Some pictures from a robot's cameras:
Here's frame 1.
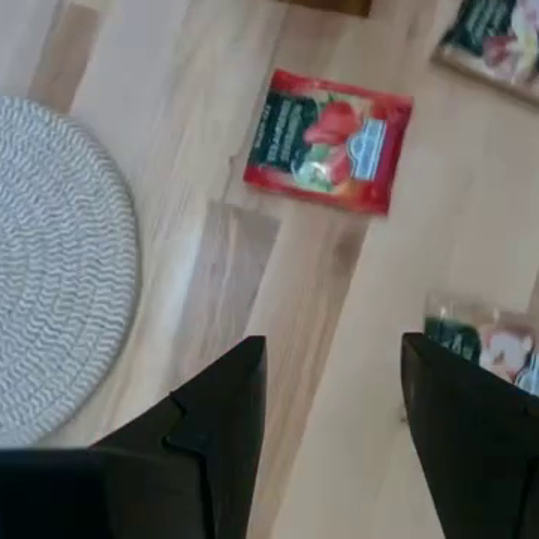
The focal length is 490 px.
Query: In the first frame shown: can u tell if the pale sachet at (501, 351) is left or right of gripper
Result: right
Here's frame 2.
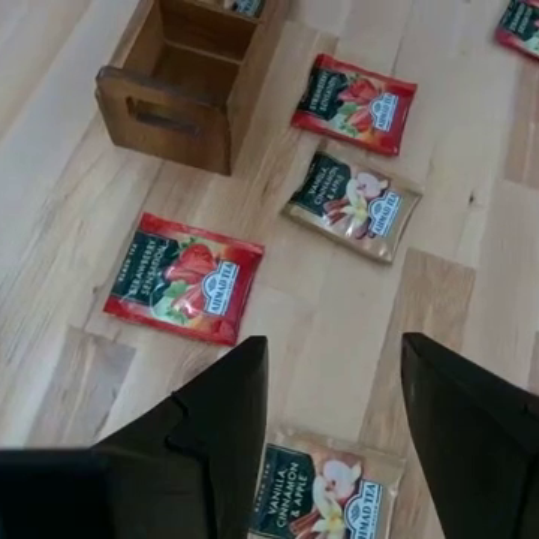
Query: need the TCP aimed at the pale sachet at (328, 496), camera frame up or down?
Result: down
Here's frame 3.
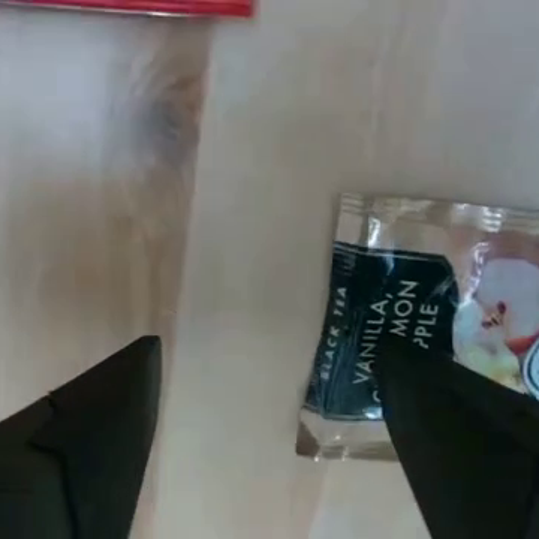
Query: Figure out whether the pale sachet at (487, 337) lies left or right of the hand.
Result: right
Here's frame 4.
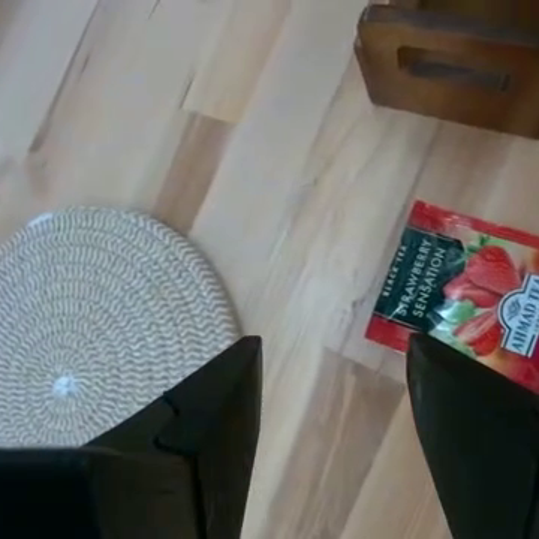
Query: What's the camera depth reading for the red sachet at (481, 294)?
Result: 20.2 cm
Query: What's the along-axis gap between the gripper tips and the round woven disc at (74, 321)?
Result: 13.9 cm
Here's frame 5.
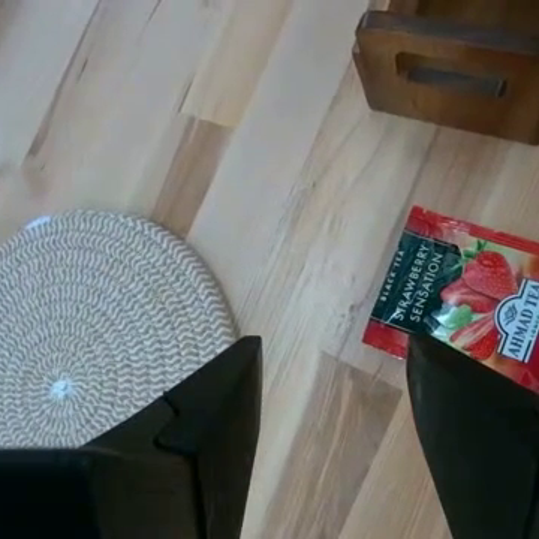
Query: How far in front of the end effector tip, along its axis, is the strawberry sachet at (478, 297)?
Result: 9.1 cm
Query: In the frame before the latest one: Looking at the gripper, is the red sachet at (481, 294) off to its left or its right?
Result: right
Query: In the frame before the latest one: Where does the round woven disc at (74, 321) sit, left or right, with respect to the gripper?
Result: left
